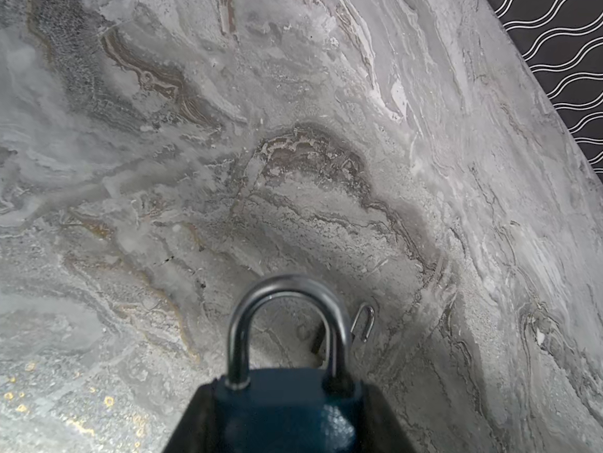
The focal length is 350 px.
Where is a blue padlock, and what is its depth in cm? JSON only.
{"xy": [287, 412], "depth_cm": 7.8}
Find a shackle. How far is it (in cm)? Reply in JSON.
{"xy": [291, 285], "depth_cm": 8.5}
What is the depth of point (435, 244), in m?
0.363
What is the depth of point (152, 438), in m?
0.213
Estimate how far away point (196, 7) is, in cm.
24.8
